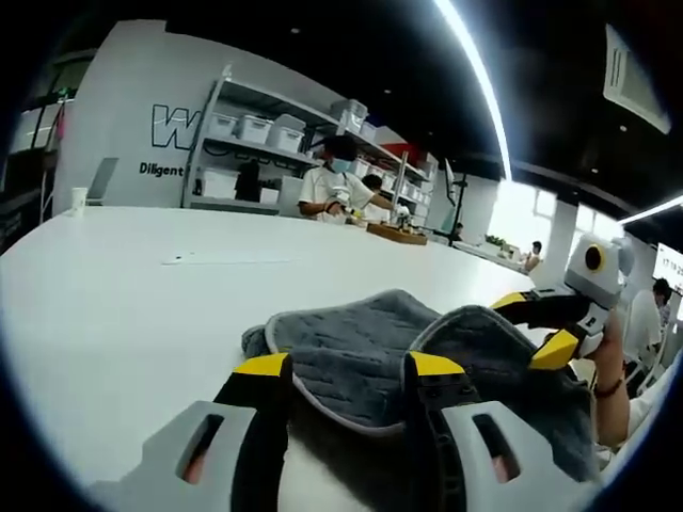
Input: need distance pixel column 161, row 275 to pixel column 218, row 90
Measure in cm.
Output: 196
Input: Find the distance between pixel column 302, row 398 and the camera. Measure in cm.
Output: 12
Input: Could you estimate how far pixel column 218, row 90 is from the camera, in cm?
Output: 129
Input: Pixel column 384, row 235: less than 80 cm from camera? True or false?
Output: False.
